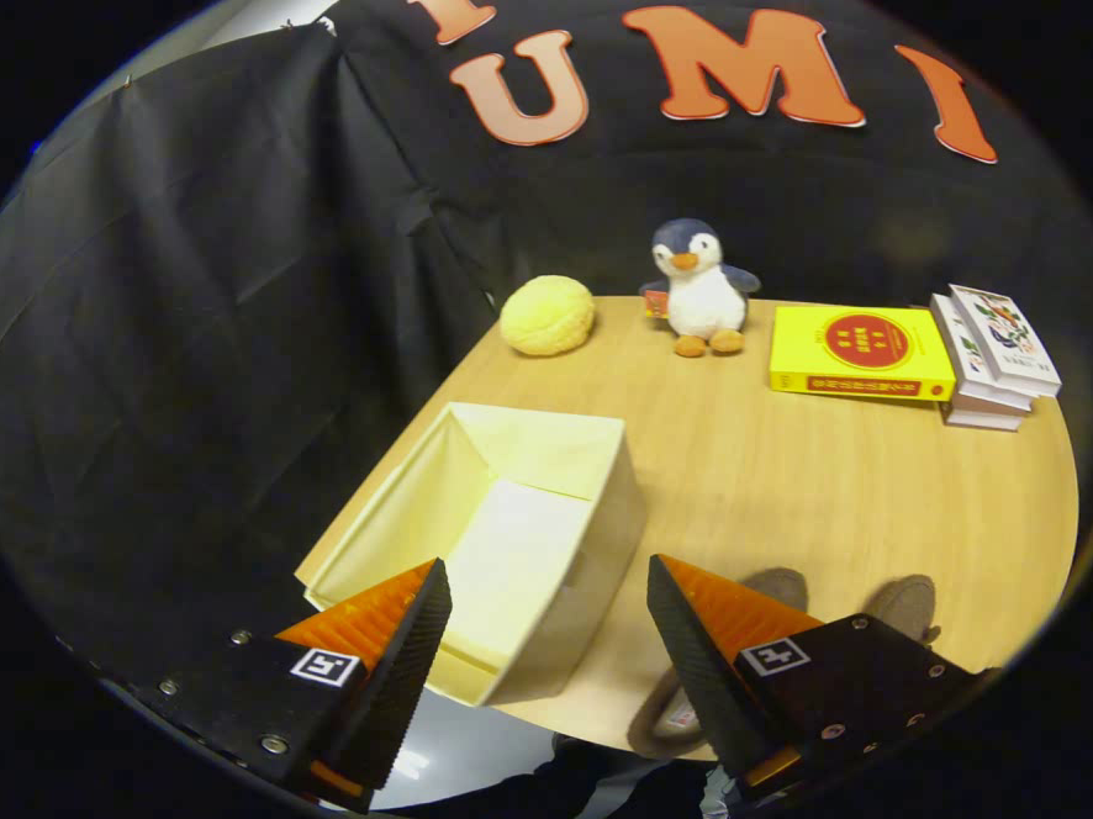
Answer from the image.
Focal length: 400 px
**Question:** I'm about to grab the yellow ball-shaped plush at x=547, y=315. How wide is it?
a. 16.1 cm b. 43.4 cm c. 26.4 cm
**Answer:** a

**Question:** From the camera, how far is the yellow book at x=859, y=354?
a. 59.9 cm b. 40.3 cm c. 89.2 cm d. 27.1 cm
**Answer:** b

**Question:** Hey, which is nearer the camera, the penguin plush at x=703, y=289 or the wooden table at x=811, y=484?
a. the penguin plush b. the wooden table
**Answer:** b

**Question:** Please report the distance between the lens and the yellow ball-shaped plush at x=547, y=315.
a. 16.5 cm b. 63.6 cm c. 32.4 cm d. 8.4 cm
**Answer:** b

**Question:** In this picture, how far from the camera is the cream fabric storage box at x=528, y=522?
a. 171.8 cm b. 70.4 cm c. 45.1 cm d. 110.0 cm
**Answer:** c

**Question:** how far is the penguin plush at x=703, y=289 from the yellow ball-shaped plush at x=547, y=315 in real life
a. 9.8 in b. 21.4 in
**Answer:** a

